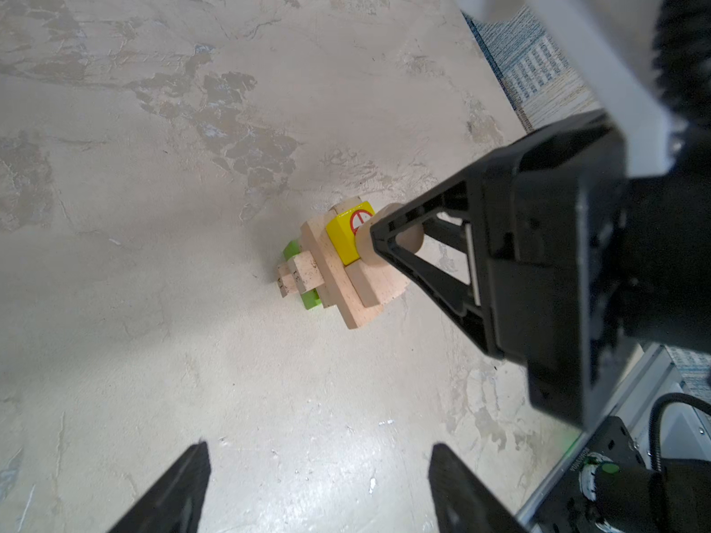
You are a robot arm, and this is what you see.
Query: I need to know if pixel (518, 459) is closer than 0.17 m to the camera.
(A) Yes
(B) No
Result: (B) No
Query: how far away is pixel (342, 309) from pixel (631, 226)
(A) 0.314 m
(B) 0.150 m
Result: (B) 0.150 m
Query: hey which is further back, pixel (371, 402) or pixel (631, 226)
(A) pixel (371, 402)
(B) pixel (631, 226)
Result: (A) pixel (371, 402)
